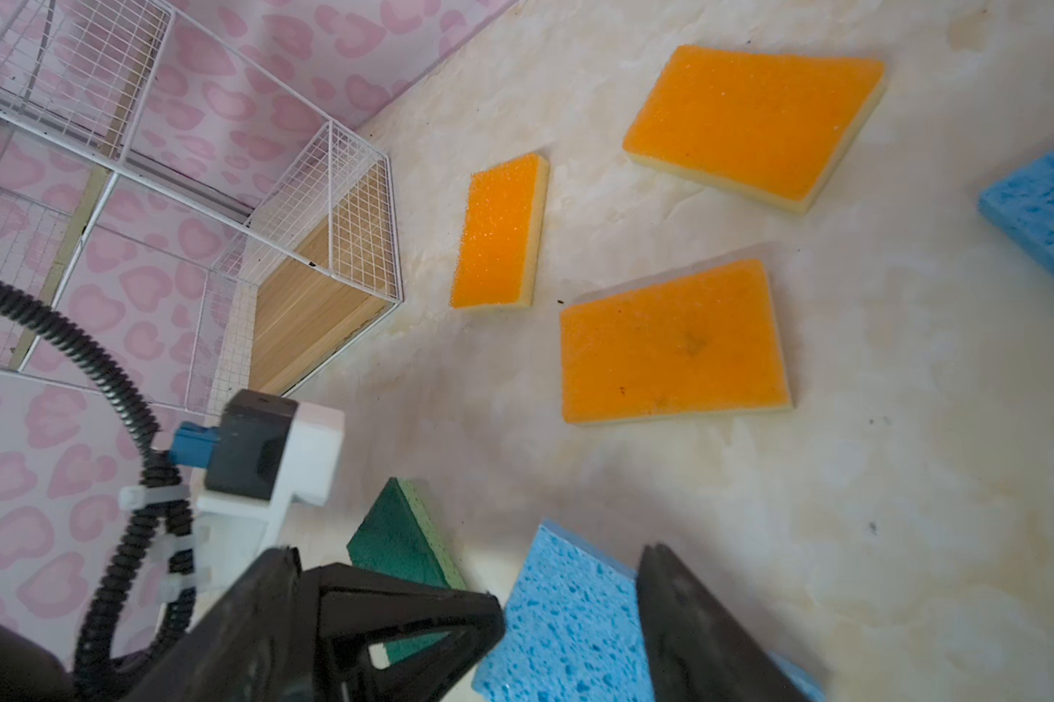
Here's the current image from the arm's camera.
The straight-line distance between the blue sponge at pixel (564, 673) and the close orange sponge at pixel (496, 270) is two hundred thirty-six millimetres.
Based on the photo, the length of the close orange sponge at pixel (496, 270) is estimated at one hundred thirteen millimetres.
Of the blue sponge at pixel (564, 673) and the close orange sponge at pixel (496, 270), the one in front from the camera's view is the blue sponge.
